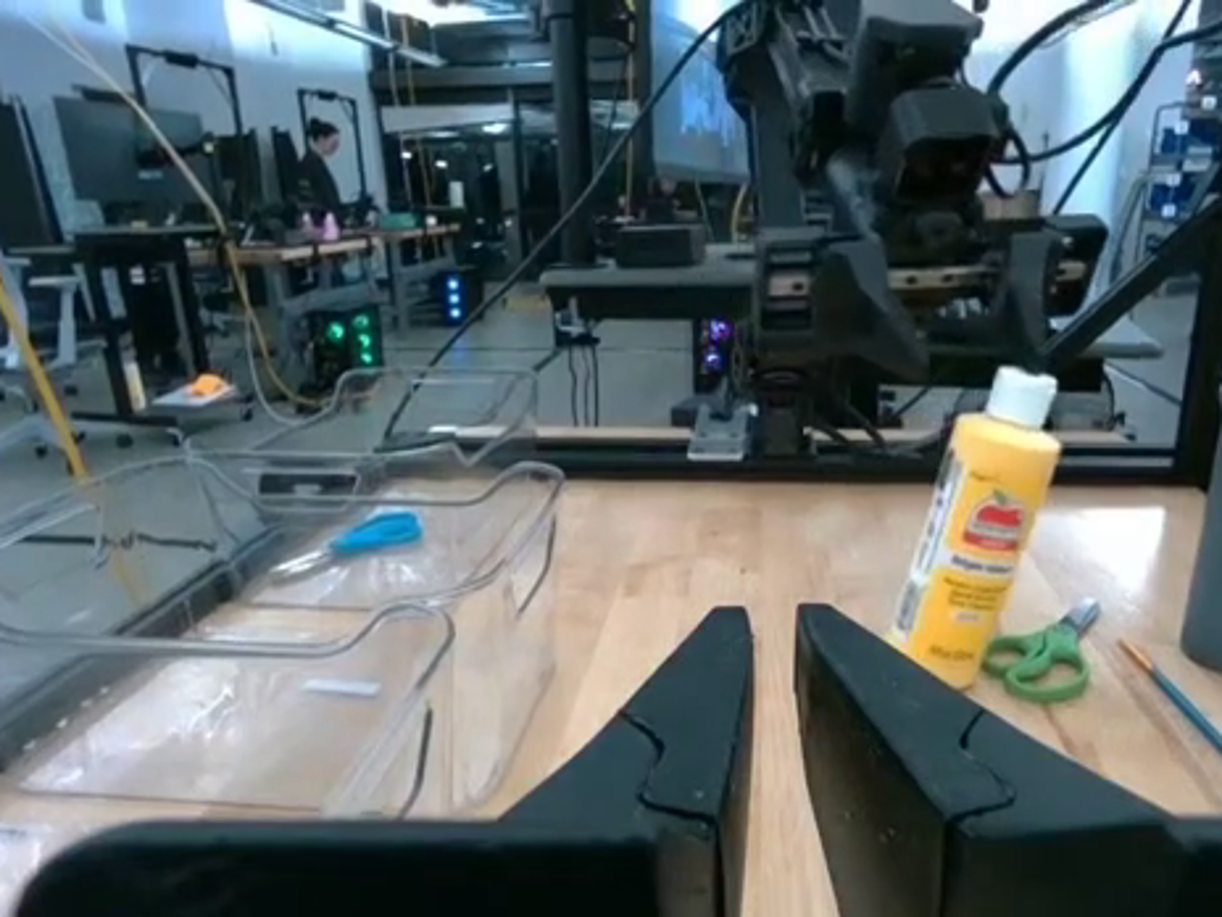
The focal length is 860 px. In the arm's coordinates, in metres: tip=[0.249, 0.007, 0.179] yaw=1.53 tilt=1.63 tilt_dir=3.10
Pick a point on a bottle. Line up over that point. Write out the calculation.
Bottle: at (1002, 457)
Going straight down, the gripper lands: below the picture
Offset right in the picture ≈ 0.134 m
Offset up in the picture ≈ 0.276 m
Picture right, in the arm's axes = (cos(yaw), sin(yaw)) = (cos(1.53), sin(1.53)) = (0.041, 0.999)
Picture up, in the arm's axes = (-sin(yaw), cos(yaw)) = (-0.999, 0.041)
Move = offset right * picture right + offset up * picture up = 0.134 * (0.041, 0.999) + 0.276 * (-0.999, 0.041) = (-0.270, 0.145) m
Target = tip + move = (0.249, 0.007) + (-0.270, 0.145) = (-0.021, 0.152) m
Distance to move = sqrt((-0.270)^2 + 0.145^2) = 0.306 m
Lined up already (within 0.02 m)? 0.306 >= 0.02, so no
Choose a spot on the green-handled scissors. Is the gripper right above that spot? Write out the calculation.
Green-handled scissors: at (1025, 657)
Going straight down, the gripper lands: below the picture
Offset right in the picture ≈ 0.172 m
Offset up in the picture ≈ 0.317 m
Picture right, in the arm's axes = (cos(yaw), sin(yaw)) = (cos(1.53), sin(1.53)) = (0.041, 0.999)
Picture up, in the arm's axes = (-sin(yaw), cos(yaw)) = (-0.999, 0.041)
Move = offset right * picture right + offset up * picture up = 0.172 * (0.041, 0.999) + 0.317 * (-0.999, 0.041) = (-0.310, 0.185) m
Target = tip + move = (0.249, 0.007) + (-0.310, 0.185) = (-0.061, 0.192) m
Distance to move = sqrt((-0.310)^2 + 0.185^2) = 0.361 m
Lined up (within 0.02 m)? 0.361 >= 0.02, so no
